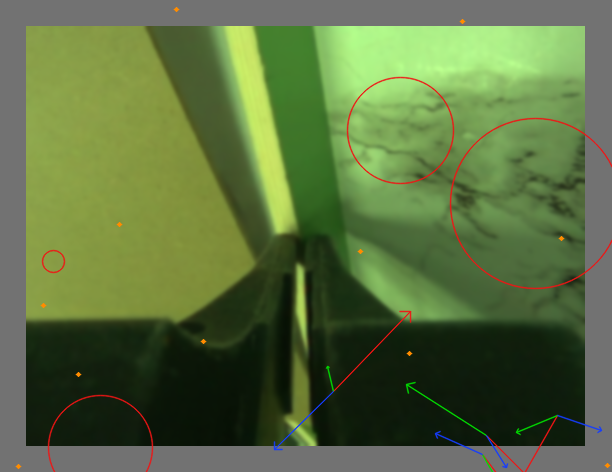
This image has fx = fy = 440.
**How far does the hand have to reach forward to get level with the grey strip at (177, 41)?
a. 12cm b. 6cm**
b

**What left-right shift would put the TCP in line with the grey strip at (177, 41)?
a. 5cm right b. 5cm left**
b

